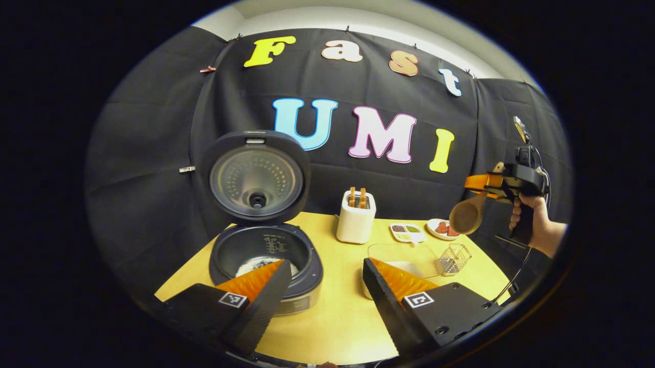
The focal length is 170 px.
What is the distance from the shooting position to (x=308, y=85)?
691mm

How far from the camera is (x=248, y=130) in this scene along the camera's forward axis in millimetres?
737

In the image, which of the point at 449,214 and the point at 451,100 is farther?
the point at 449,214

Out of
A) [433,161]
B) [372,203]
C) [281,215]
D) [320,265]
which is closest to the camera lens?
[320,265]

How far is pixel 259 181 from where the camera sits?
1.093ft

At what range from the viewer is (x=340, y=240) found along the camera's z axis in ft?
1.937

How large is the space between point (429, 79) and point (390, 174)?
78.8 centimetres

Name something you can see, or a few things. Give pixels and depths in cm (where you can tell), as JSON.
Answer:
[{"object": "rice cooker", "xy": [266, 255], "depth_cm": 40.0}, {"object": "yellow table", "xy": [337, 317]}, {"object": "sectioned dish", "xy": [407, 232], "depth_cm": 64.7}, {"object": "white toaster", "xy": [355, 222], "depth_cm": 53.1}, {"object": "wire mesh holder", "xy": [454, 258]}, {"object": "clear container", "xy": [404, 258]}]

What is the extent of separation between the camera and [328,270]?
16.74 inches

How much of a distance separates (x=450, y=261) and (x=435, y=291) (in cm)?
48.0

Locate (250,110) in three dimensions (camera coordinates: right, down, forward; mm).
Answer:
(-418, -465, 712)

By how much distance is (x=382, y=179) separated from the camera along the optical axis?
0.847m

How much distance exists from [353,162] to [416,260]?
59.4cm

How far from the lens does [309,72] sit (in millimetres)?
665

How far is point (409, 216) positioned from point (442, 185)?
322 millimetres

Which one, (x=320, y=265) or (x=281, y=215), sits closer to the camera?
(x=320, y=265)

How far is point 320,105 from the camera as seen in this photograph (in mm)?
727

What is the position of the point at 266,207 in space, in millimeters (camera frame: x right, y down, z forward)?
(-150, 57, 375)
